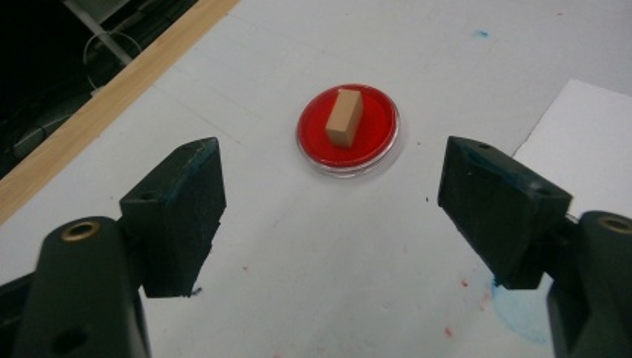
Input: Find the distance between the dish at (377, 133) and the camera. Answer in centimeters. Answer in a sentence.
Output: From where the picture was taken, the dish at (377, 133) is about 23.9 centimeters away.
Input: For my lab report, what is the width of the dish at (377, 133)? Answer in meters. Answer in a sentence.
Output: The physical width of the dish at (377, 133) comes out to 0.079 meters.
